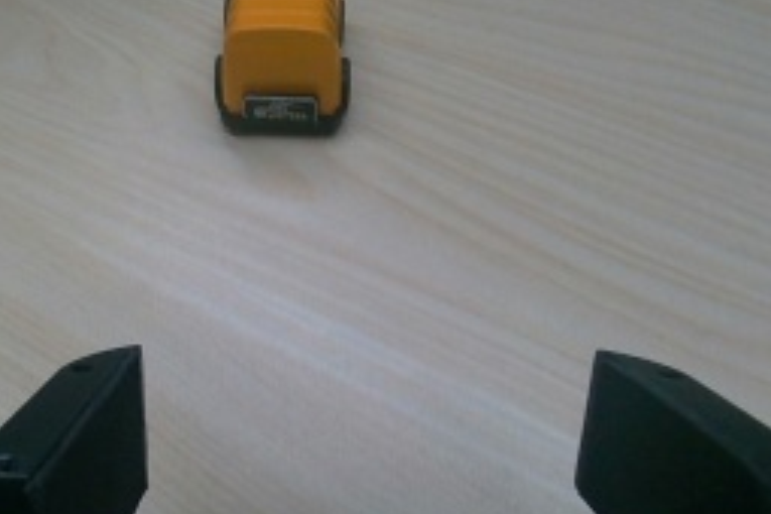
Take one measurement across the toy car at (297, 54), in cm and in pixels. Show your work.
True span ~ 3.5 cm
Edge pixels: (219, 54), (343, 54)
Apparent span = 343 - 219 = 124 px
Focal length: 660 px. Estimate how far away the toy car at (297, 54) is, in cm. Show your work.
Depth = focal length * true span / apparent span = 660 * 3.5 / 124 = 18.6 cm
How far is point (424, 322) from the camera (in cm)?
16.6
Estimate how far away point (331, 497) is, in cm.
14.2
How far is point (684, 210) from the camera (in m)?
0.188
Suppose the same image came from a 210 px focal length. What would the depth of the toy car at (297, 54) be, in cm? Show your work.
Depth = focal length * true span / apparent span = 210 * 3.5 / 124 = 5.9 cm
